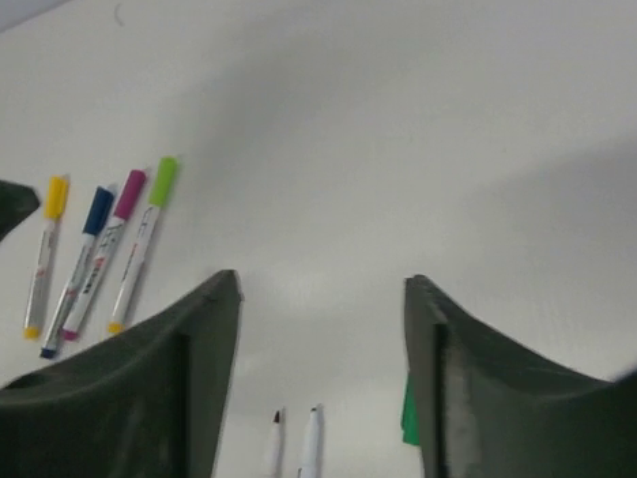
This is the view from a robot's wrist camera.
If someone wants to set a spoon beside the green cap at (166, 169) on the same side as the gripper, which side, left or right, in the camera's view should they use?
right

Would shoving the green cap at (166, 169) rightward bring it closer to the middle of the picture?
yes

